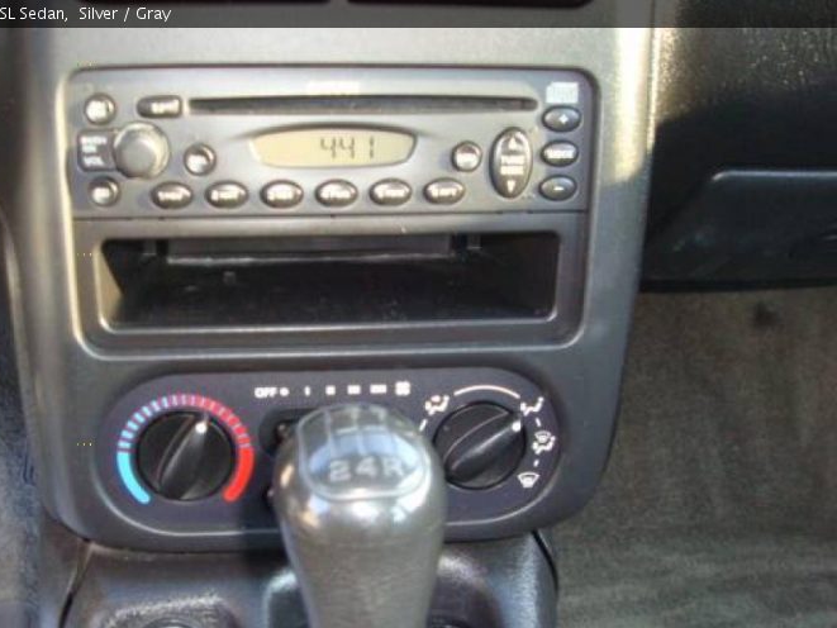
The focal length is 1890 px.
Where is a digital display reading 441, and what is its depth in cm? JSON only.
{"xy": [333, 147], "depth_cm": 68.8}
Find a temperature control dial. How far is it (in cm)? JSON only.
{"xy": [185, 456], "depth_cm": 70.9}
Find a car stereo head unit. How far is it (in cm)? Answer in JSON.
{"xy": [328, 143], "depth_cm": 68.7}
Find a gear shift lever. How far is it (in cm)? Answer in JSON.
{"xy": [364, 558], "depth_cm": 58.6}
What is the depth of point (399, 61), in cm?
68.0
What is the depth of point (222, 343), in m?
0.700
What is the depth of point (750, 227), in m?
0.826
